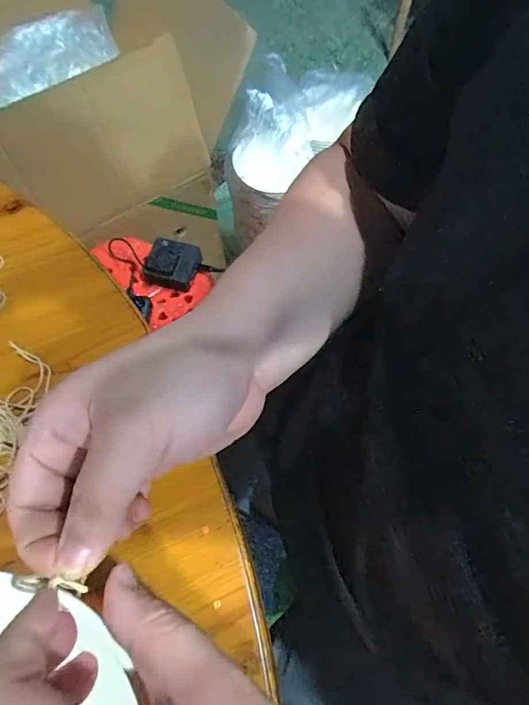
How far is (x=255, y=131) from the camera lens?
2.801 feet

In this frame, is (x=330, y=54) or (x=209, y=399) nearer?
(x=209, y=399)

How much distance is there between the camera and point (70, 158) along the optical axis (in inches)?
28.24

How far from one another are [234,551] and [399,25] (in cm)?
174.4

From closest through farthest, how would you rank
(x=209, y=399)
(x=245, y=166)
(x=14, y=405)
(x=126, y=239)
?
(x=209, y=399) < (x=14, y=405) < (x=126, y=239) < (x=245, y=166)

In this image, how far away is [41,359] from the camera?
0.37 meters

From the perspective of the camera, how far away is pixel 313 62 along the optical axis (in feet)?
5.37

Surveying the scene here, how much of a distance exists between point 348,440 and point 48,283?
0.30m

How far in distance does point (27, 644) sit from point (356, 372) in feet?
0.81

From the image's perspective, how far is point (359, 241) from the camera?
0.31 meters

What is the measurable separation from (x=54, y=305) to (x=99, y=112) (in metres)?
0.42

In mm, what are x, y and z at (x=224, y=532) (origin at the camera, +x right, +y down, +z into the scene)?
(-29, 129, 318)

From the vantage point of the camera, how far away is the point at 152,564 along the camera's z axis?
1.006ft

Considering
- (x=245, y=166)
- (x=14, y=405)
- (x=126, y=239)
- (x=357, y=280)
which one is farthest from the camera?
(x=245, y=166)

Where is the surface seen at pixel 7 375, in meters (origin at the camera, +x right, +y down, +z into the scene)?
(-0.211, 0.019, 0.364)

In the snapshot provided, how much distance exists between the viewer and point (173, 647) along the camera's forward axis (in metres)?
0.15

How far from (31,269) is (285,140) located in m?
0.60

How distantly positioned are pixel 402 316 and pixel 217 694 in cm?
24.9

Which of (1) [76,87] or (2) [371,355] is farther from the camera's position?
(1) [76,87]

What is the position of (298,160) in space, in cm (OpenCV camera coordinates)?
(6.8, -38.7, 89.7)

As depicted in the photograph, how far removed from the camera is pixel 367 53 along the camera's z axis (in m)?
1.71

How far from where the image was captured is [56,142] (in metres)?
0.68

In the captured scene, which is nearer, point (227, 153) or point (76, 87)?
point (76, 87)
